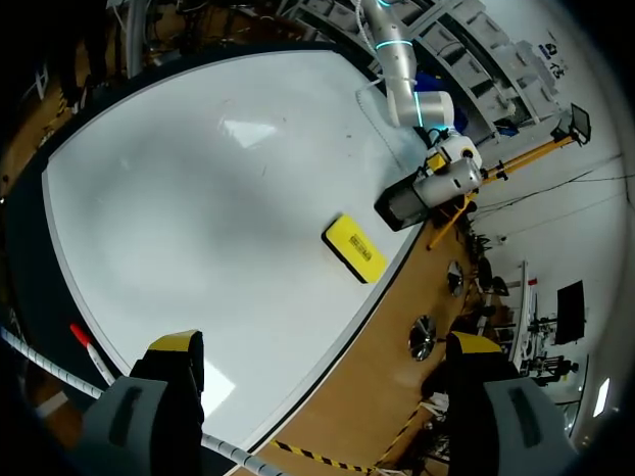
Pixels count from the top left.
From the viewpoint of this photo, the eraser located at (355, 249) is 12.4in away.
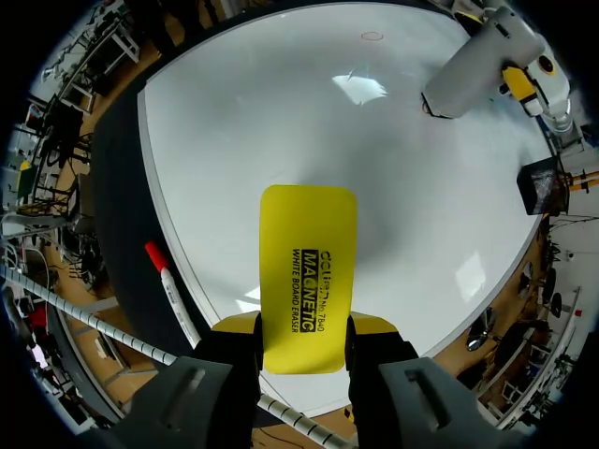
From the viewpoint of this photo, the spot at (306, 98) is 7.1in away.
